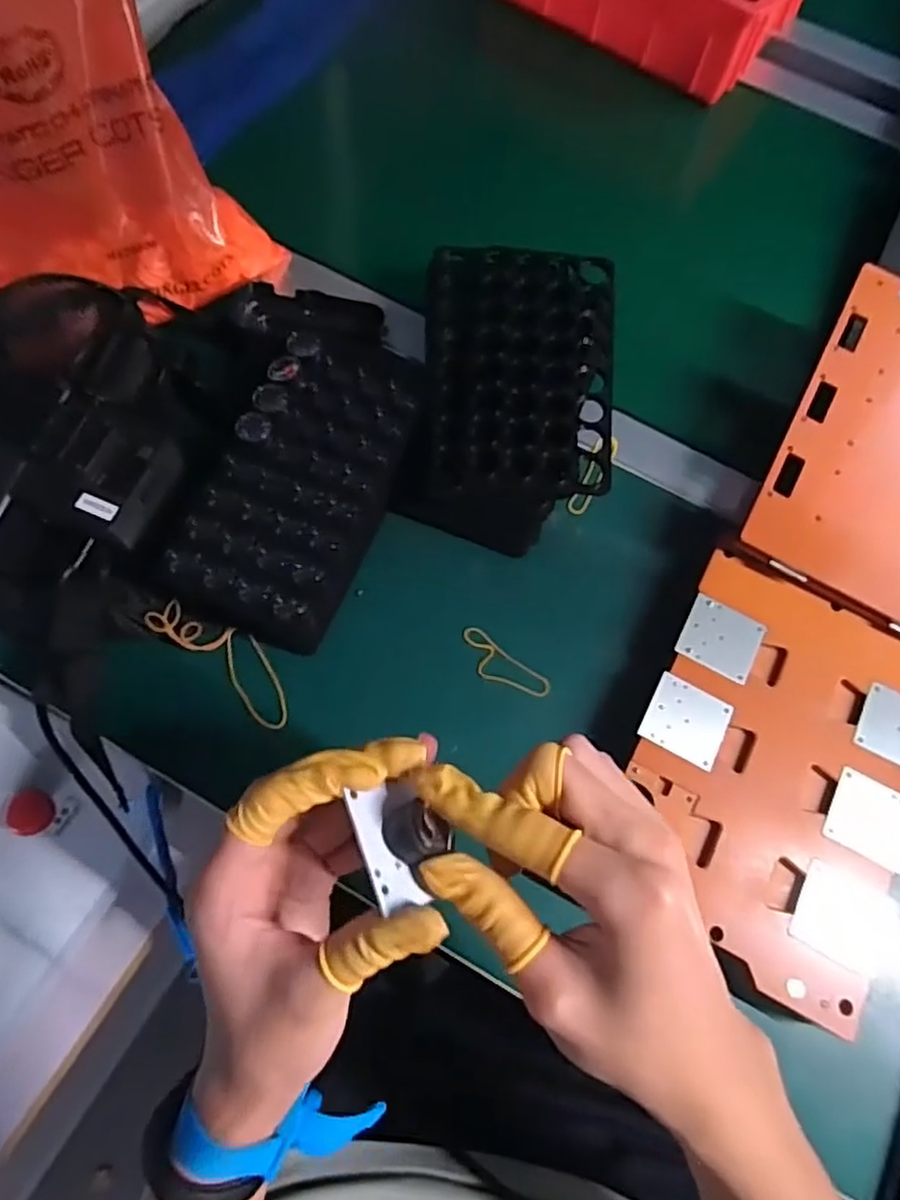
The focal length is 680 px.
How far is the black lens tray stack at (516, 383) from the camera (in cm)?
49.7
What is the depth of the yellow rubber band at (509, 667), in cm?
46.6
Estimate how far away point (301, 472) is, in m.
0.429
